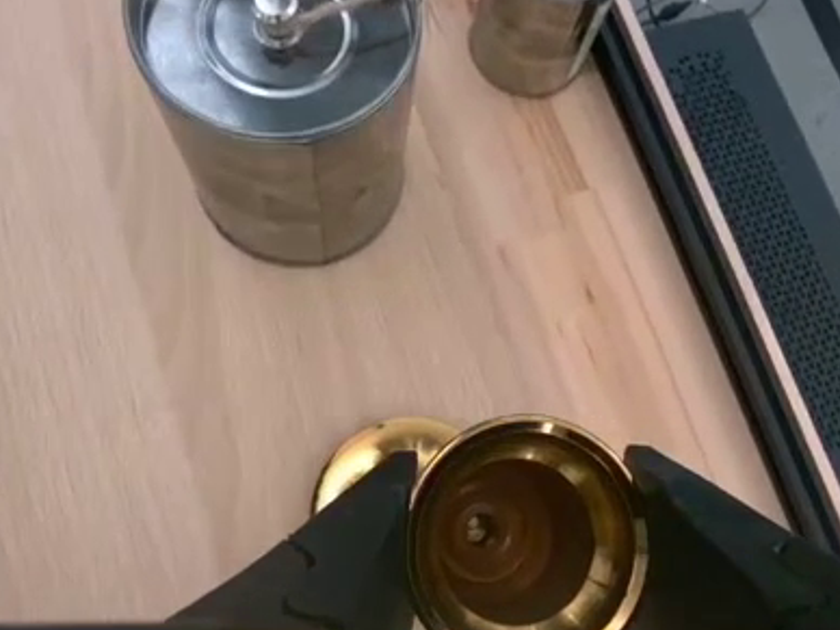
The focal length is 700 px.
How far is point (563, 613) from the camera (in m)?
0.09
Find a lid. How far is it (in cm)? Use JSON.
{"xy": [278, 92], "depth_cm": 17.8}
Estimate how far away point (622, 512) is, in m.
0.09
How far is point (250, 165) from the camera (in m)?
0.18
